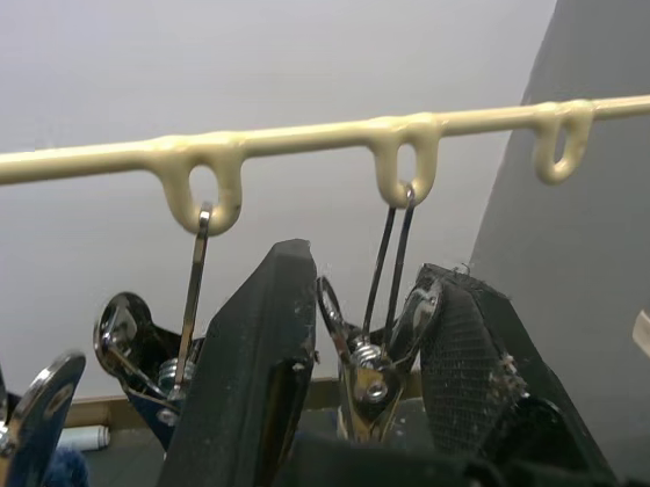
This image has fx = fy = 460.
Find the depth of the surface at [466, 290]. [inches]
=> The distance from the camera to the surface at [466, 290] is 3.4 inches.
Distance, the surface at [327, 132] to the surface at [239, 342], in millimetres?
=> Going straight from the surface at [327, 132] to the surface at [239, 342] covers 69 millimetres.
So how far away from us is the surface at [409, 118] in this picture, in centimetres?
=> The estimated depth of the surface at [409, 118] from the camera is 12.5 centimetres.
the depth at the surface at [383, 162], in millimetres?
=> From the lens, the surface at [383, 162] is about 125 millimetres away.
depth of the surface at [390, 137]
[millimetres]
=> From the lens, the surface at [390, 137] is about 121 millimetres away.
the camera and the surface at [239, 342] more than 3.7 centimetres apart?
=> yes
